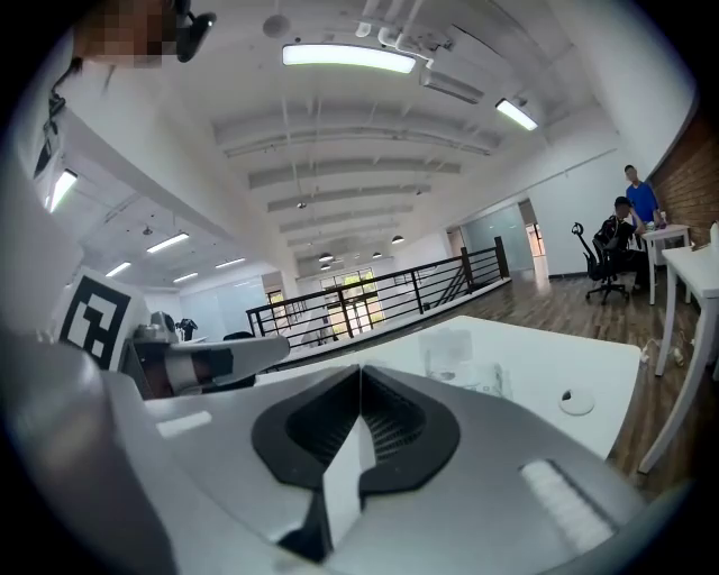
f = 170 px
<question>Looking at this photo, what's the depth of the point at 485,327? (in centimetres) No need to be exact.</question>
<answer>About 47 centimetres from the camera.</answer>
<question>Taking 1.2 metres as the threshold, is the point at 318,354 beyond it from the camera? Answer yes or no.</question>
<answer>yes</answer>
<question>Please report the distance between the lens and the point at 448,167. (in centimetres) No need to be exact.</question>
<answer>The depth is 389 centimetres.</answer>
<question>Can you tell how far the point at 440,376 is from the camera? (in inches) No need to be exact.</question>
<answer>The point at 440,376 sits about 9 inches away.</answer>
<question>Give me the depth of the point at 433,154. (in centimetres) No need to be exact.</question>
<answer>Roughly 339 centimetres.</answer>
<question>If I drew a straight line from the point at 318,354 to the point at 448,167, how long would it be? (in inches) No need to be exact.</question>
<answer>Roughly 216 inches in a straight line.</answer>
